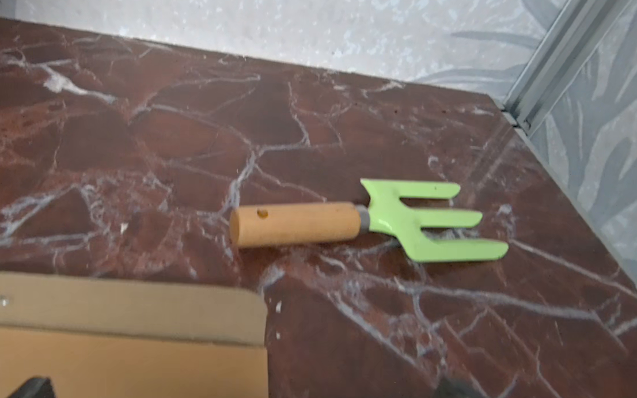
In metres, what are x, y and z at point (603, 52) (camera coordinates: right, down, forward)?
(0.281, -0.141, 0.451)

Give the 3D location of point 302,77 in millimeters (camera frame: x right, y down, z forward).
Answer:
(-19, -118, 402)

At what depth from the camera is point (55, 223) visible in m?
0.208

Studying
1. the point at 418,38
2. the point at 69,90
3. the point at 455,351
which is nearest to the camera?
the point at 455,351

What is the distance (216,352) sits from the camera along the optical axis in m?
0.186

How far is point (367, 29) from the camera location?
44.8 centimetres

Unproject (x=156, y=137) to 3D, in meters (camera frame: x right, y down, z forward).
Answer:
(-0.126, -0.044, 0.282)

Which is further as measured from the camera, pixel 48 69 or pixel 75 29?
pixel 75 29

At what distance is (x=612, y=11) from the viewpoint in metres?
0.439

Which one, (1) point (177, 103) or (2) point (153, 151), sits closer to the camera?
(2) point (153, 151)

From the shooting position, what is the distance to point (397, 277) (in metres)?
0.259

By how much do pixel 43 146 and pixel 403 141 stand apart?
29.6 centimetres

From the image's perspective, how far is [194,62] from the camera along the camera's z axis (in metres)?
0.372

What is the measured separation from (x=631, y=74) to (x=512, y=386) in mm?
336

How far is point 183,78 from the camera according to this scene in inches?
13.59

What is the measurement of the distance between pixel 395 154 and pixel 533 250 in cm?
11.6

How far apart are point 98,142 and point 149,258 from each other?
0.352 feet

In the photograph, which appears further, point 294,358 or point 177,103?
point 177,103

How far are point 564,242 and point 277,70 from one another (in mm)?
276

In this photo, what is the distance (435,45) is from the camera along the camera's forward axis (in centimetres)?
47.1

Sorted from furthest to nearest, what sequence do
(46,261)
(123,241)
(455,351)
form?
(455,351) → (123,241) → (46,261)

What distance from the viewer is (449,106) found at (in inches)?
17.14

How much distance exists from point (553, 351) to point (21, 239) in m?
0.309
